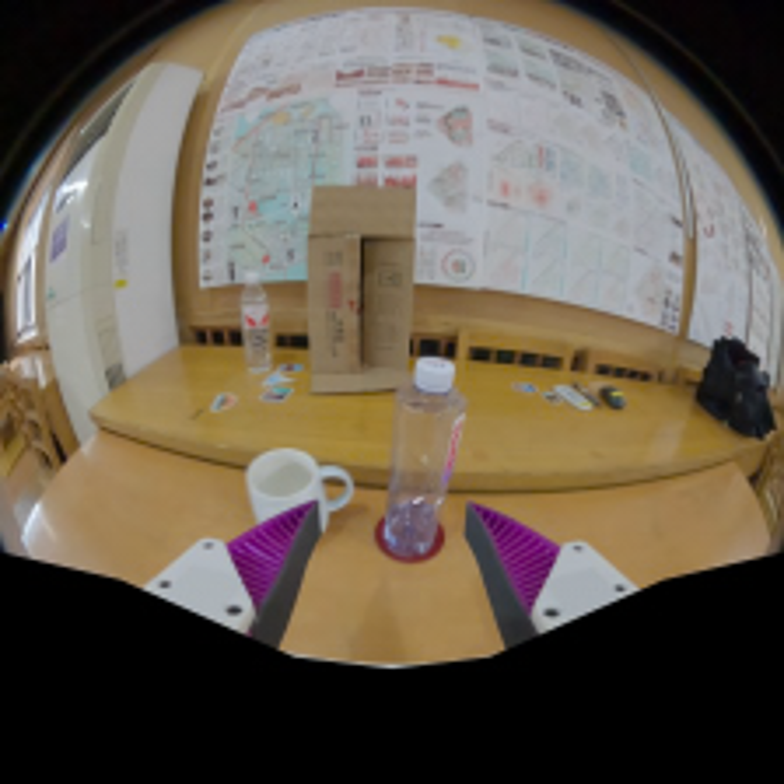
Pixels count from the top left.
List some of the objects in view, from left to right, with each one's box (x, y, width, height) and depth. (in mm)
1. small card: [210, 392, 28, 21], 537 mm
2. clear plastic bottle: [242, 270, 31, 101], 587 mm
3. white mug: [245, 448, 109, 84], 350 mm
4. small card: [259, 385, 35, 17], 575 mm
5. brown cardboard box: [308, 186, 108, 206], 578 mm
6. clear plastic bottle: [382, 357, 84, 203], 235 mm
7. wooden chair: [458, 329, 116, 42], 805 mm
8. wooden chair: [574, 350, 88, 32], 806 mm

